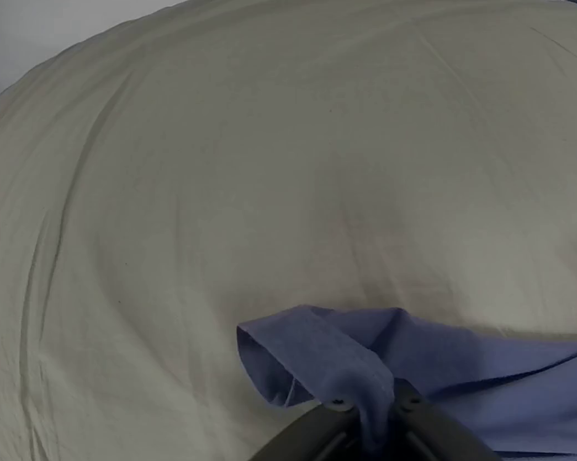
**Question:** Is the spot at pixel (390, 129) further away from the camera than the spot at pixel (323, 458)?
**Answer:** yes

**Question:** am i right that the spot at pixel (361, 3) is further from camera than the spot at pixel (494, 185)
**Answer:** yes

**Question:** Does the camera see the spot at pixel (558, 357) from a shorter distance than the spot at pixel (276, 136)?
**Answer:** yes

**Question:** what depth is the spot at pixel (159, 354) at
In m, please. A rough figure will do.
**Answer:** 0.14

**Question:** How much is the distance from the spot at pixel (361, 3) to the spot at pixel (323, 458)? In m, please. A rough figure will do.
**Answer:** 0.45

